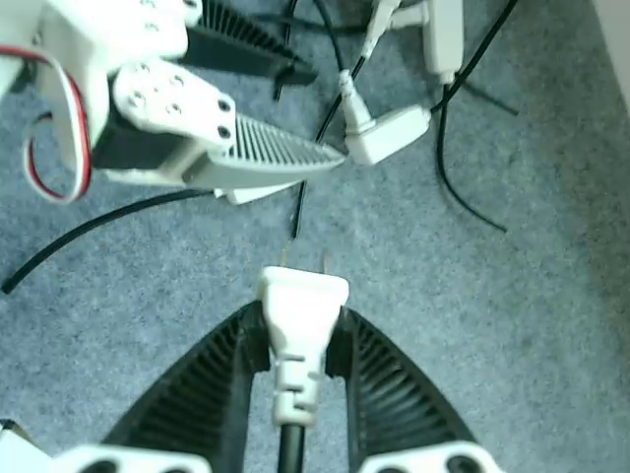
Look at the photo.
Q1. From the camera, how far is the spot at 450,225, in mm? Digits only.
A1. 337

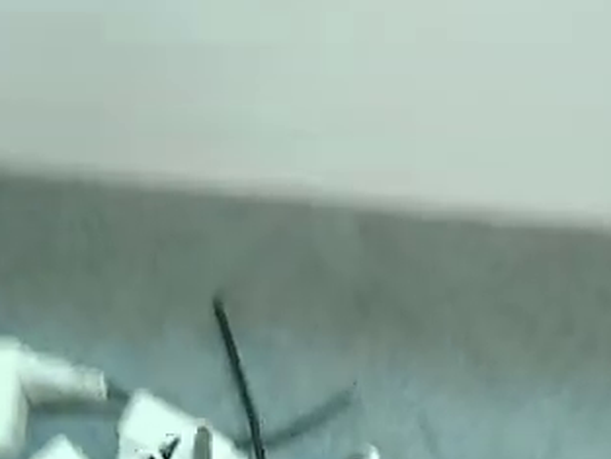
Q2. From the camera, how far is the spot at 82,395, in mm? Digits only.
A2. 398

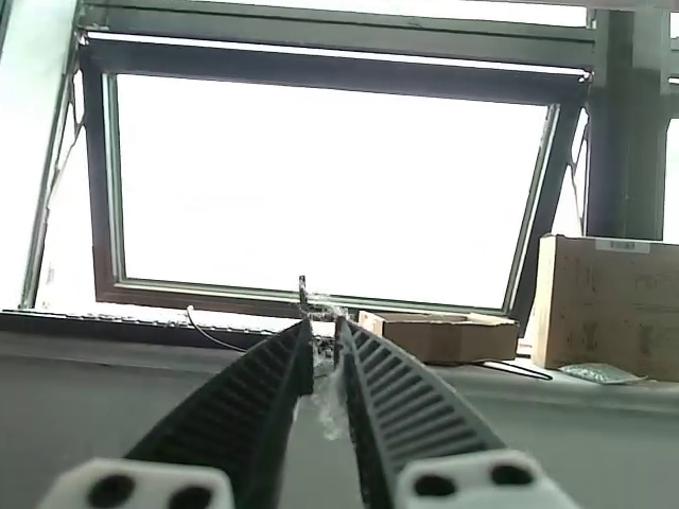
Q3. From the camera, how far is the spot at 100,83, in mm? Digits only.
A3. 1001

